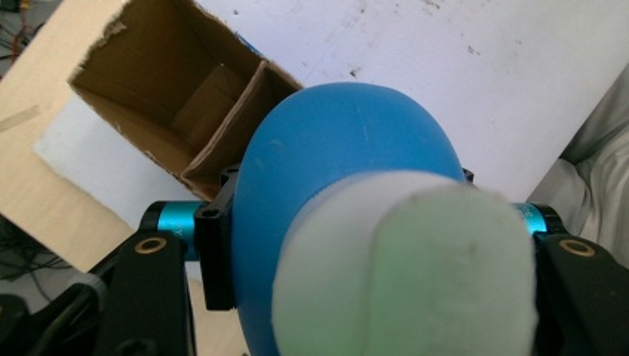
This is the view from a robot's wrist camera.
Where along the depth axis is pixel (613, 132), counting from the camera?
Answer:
Pixel (613, 132) appears at a camera distance of 20.0 in.
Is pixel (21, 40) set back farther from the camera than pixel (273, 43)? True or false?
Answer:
True.
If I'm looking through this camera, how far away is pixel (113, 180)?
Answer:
Along the camera's viewing axis, pixel (113, 180) is 14.5 in out.
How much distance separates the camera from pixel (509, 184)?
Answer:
Relative to the camera, pixel (509, 184) sits at a depth of 15.0 in.
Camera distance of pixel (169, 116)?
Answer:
Looking through the camera, pixel (169, 116) is about 13.9 in away.
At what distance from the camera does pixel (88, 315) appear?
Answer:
In this image, the depth of pixel (88, 315) is roughly 2.7 in.
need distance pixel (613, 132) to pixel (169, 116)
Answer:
The estimated distance from pixel (169, 116) to pixel (613, 132) is 25.7 in.
